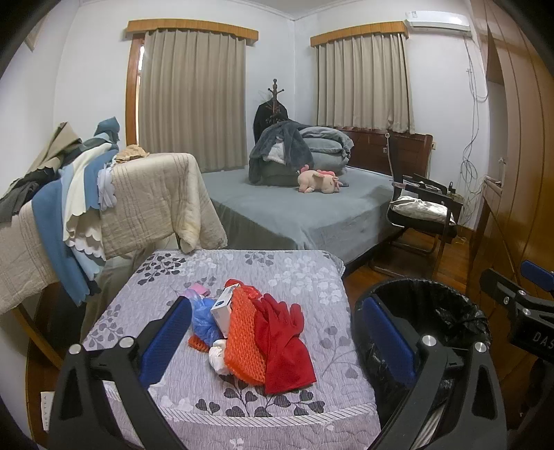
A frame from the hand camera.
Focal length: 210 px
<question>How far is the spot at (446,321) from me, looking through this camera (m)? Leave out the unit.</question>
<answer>0.389</answer>
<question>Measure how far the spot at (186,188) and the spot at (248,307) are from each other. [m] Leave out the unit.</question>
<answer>0.460</answer>
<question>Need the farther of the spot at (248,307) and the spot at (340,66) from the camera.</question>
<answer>spot at (340,66)</answer>
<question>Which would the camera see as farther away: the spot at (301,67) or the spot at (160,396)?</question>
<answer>spot at (301,67)</answer>
